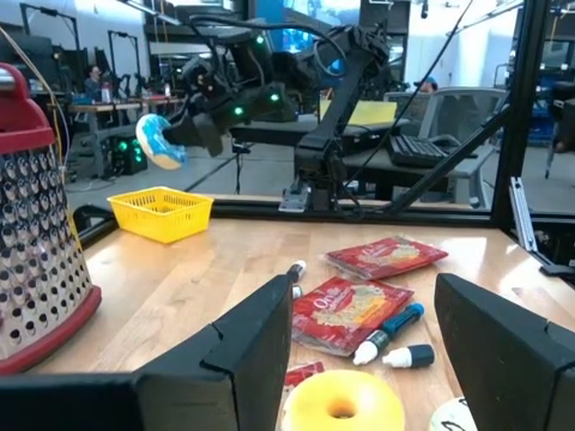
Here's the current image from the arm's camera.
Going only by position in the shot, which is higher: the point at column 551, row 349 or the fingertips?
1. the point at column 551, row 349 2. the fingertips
2.
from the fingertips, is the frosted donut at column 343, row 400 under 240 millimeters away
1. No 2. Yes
2.
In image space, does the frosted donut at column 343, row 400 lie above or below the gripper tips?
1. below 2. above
1.
